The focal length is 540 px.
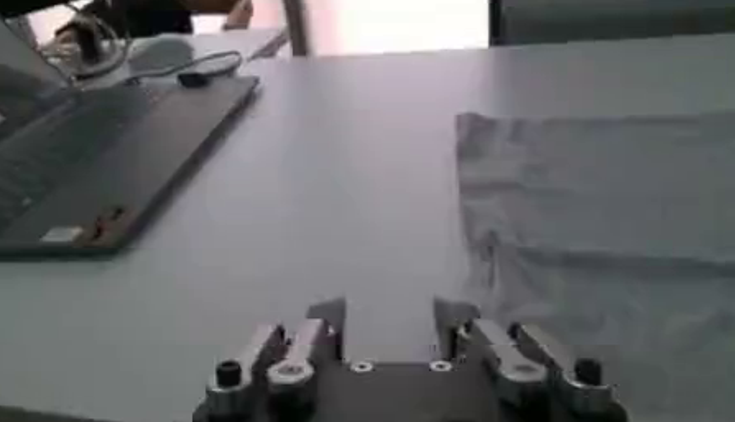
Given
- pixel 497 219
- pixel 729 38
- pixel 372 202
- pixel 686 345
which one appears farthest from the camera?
pixel 729 38

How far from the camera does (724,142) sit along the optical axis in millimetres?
413

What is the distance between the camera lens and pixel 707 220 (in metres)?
0.33

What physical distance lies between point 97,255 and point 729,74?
0.59 m

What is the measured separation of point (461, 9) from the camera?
5.668ft

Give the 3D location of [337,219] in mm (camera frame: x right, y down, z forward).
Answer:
(-21, 5, 382)

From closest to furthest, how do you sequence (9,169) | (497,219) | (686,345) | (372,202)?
(686,345), (497,219), (372,202), (9,169)

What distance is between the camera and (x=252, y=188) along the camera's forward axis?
43.8cm

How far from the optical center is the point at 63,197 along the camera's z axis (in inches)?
16.84

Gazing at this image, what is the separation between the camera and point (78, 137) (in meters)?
0.55

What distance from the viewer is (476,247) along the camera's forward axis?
33.6cm

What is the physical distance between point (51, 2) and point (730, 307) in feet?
3.46

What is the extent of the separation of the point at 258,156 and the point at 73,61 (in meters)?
0.59

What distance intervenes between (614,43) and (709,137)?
28.3 centimetres

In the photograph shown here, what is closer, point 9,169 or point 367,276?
point 367,276

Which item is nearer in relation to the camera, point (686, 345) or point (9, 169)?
point (686, 345)

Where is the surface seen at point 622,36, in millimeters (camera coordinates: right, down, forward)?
(689, -472, 1448)

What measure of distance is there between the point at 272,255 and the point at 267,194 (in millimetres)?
84

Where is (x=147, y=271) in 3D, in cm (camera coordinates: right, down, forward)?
(-14.4, 3.9, 35.2)

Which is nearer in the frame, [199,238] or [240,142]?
[199,238]

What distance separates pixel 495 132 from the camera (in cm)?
47.3

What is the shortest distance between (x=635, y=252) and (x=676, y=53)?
15.65 inches

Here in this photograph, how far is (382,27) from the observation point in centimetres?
183.0
